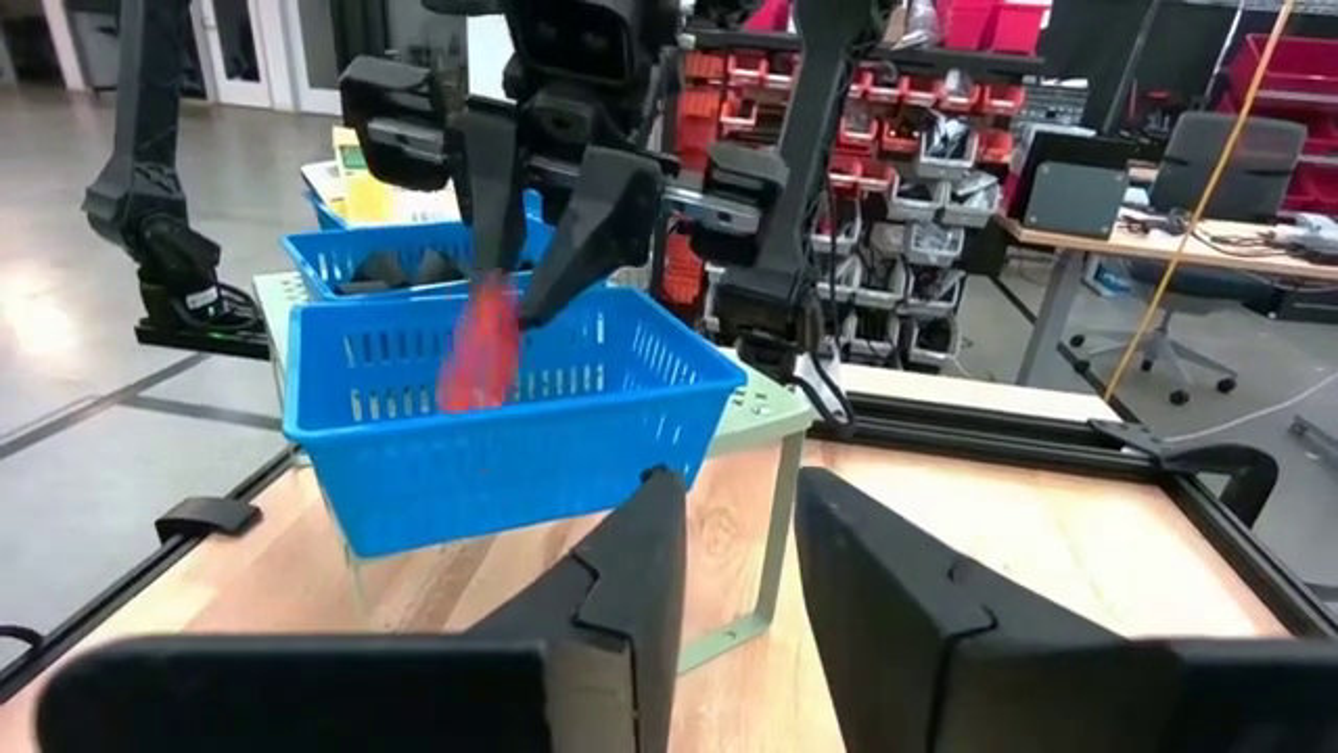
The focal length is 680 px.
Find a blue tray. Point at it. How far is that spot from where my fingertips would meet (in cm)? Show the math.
Where the fingertips would meet: at (737, 496), depth ≈ 10.9 cm
Blue tray: at (433, 477), depth ≈ 21.4 cm
Forward = object depth − fingertip depth = 21.4 − 10.9 = 10.5 cm
Right of the fingertips ≈ -8.6 cm
Down from the fingertips ≈ 1.2 cm
Straight-line distance = √(forward² + right² + down²) = √(10.5² + (-8.6)² + 1.2²) = 13.6 cm
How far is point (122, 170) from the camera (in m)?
0.63
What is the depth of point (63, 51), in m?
5.11
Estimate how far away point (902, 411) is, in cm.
64.7
